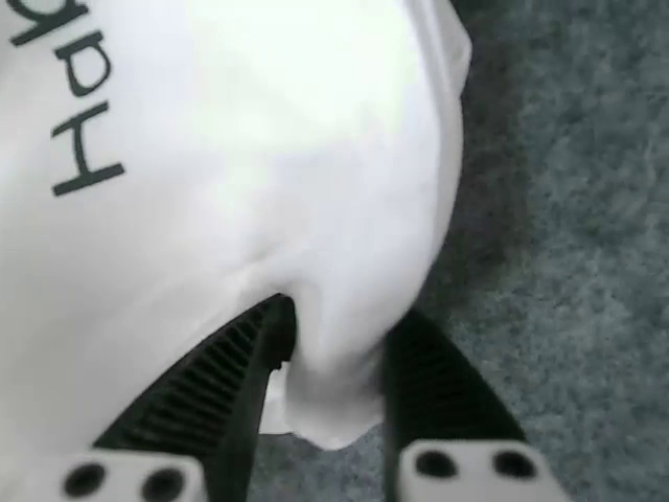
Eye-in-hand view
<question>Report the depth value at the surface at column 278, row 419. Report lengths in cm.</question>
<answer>Roughly 12.9 cm</answer>
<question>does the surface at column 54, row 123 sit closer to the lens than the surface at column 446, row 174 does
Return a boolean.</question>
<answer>False</answer>
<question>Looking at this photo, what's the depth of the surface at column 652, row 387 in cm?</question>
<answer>Roughly 11.4 cm</answer>
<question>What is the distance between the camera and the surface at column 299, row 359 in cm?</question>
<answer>Roughly 12.0 cm</answer>
